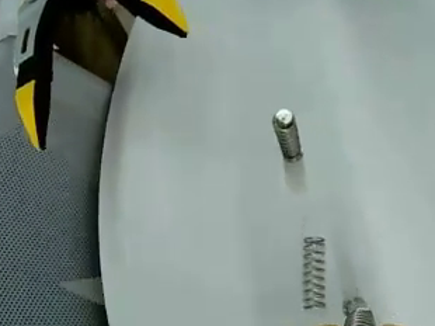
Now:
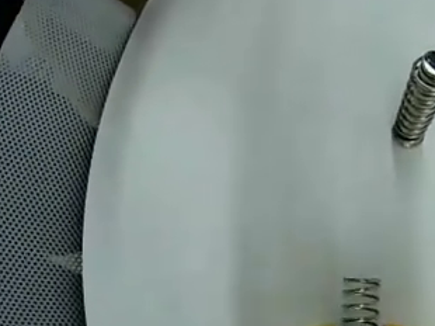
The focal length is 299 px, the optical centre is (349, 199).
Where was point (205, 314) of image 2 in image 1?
[188, 278]
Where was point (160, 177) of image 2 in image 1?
[152, 201]
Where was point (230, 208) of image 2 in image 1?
[197, 213]
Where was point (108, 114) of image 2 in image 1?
[107, 163]
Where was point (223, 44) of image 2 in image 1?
[179, 108]
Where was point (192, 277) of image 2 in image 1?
[179, 257]
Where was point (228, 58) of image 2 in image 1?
[184, 118]
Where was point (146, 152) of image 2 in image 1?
[140, 186]
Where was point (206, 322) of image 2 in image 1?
[189, 283]
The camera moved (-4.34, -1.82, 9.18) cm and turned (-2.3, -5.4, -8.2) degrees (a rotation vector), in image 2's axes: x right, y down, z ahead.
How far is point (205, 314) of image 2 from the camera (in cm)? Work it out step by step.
In image 1: (188, 278)
Lens distortion: too large to triangulate
Depth ≈ 12.2 cm
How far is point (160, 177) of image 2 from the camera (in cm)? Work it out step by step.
In image 1: (152, 201)
Lens distortion: too large to triangulate
Depth ≈ 13.8 cm
